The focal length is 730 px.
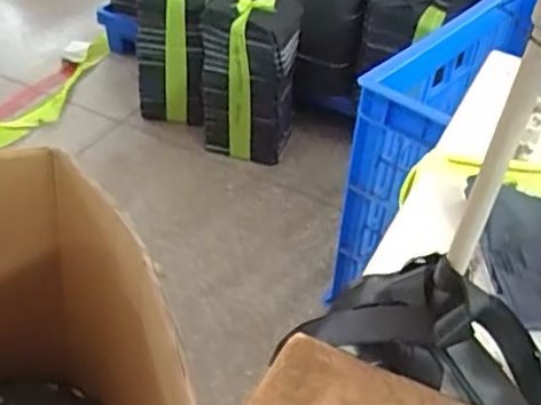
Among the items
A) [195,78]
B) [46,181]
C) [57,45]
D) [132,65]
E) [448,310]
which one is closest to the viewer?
[448,310]

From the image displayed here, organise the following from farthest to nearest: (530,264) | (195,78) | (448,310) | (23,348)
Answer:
(195,78), (23,348), (530,264), (448,310)

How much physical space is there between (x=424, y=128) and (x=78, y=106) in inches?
60.65

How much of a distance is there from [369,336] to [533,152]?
13.57 inches

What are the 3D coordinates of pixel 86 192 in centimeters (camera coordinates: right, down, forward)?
(-25.2, -1.3, 101.1)

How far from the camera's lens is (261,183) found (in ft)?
6.595

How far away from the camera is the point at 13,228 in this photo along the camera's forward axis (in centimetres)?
106.2

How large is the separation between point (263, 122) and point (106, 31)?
0.927m

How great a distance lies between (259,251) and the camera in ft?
6.158

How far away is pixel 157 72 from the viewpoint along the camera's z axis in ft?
7.063

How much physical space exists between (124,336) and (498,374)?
2.575 feet

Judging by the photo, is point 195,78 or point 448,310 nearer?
point 448,310

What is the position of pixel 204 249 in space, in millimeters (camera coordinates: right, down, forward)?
(-164, 119, 1839)

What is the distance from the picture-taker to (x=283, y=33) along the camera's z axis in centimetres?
175.1

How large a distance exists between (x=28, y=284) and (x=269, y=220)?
2.758ft

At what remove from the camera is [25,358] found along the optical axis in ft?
3.855

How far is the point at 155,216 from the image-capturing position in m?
1.970

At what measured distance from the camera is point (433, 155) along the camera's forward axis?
73.3 cm

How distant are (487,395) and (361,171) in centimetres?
73.5

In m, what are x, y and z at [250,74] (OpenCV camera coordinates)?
(-0.051, -0.329, 1.891)

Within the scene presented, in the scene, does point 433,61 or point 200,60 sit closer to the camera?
point 433,61

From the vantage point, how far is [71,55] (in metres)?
2.669

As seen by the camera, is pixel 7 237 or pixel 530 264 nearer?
pixel 530 264
